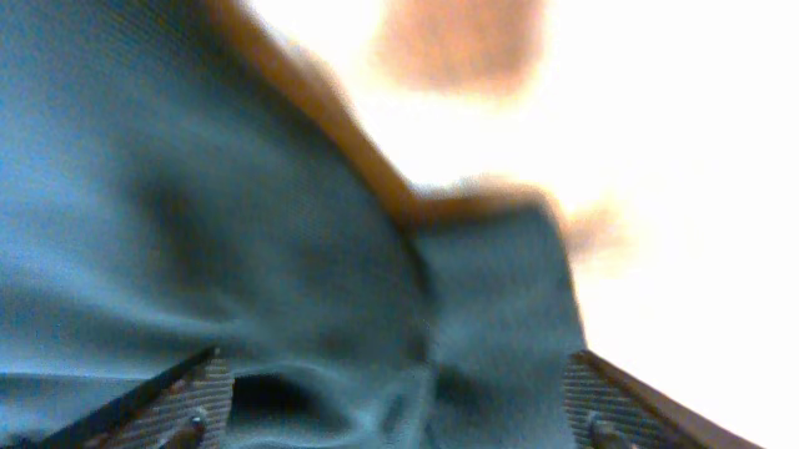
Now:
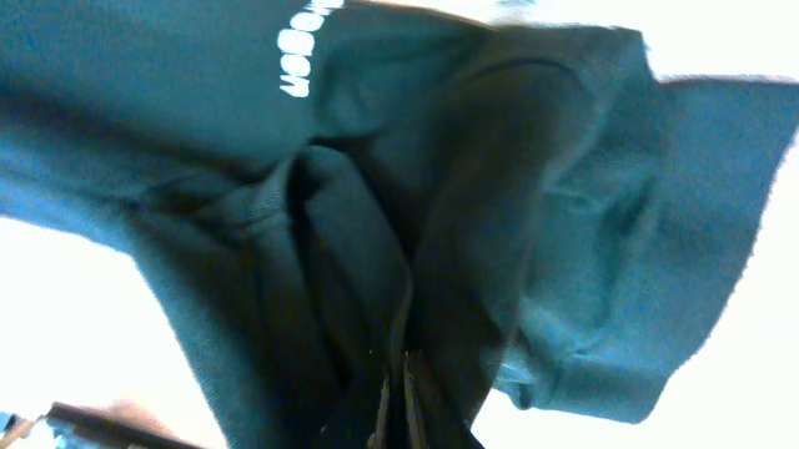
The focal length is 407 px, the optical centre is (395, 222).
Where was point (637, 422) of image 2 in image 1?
out of view
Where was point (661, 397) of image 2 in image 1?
out of view
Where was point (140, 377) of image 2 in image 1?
out of view
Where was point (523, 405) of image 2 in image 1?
out of view
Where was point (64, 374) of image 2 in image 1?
out of view
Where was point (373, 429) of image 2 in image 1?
on the gripper
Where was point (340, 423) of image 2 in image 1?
on the gripper
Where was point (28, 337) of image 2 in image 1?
out of view
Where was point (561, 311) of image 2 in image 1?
out of view
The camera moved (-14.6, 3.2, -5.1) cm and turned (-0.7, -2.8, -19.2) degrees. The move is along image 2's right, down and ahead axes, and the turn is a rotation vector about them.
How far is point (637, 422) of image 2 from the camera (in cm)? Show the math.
Match in image 1: out of view, so can't triangulate
Depth ≈ 23.4 cm
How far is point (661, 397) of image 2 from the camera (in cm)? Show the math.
Match in image 1: out of view, so can't triangulate
Depth ≈ 23.6 cm
